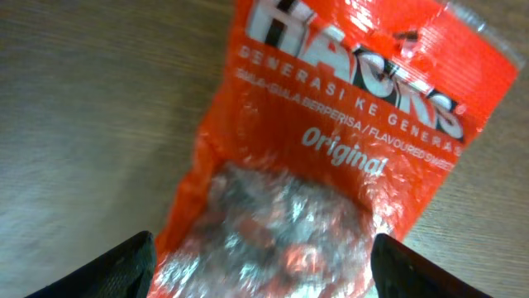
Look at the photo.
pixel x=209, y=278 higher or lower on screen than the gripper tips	Lower.
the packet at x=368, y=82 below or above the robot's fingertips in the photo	Above.
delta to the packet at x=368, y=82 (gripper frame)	0.04 meters to the right, then 0.05 meters up, then 0.04 meters forward.
